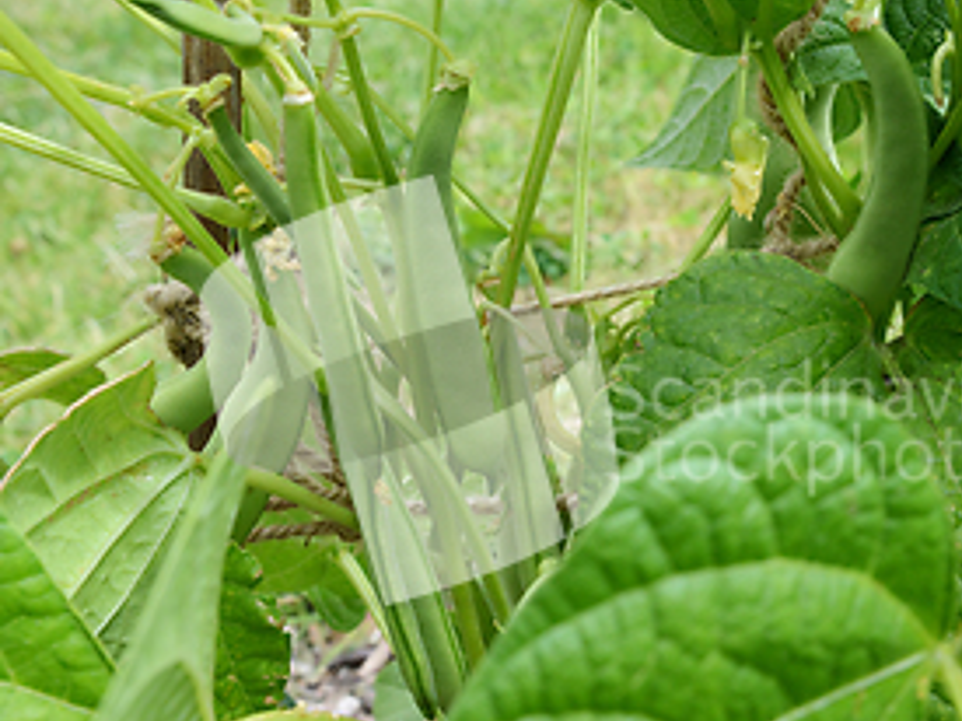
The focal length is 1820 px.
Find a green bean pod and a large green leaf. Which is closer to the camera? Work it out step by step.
Green bean pod: pixel (890, 180), depth ≈ 44.2 cm
Large green leaf: pixel (673, 705), depth ≈ 28.3 cm
Comparison: 28.3 < 44.2
Closer to the camera: large green leaf
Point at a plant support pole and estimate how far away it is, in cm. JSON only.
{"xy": [208, 68], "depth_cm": 53.5}
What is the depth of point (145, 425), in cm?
48.4
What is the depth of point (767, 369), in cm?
42.7
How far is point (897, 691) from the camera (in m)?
0.307
